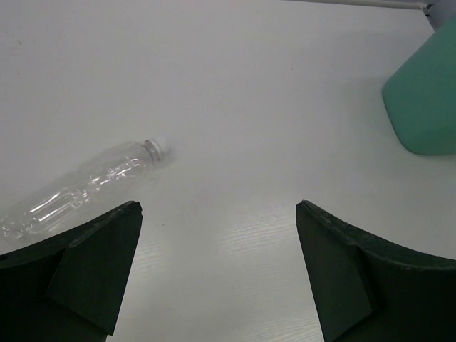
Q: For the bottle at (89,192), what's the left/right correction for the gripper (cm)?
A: Left 18.3 cm
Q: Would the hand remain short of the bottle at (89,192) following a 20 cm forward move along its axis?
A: No
